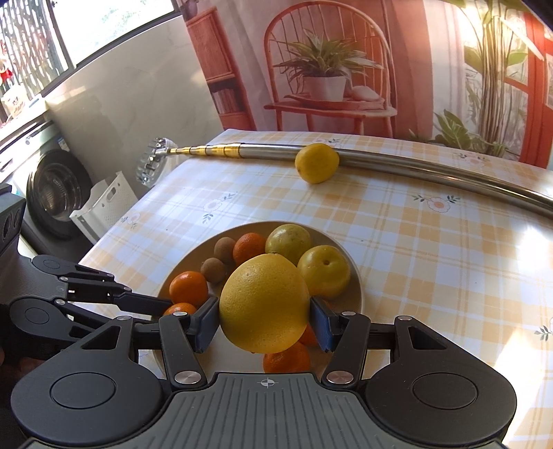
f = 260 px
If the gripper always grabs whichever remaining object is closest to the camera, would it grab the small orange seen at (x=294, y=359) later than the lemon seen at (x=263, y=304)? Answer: Yes
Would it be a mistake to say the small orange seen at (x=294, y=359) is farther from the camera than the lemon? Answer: No
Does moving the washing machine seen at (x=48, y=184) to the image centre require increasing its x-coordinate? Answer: Yes
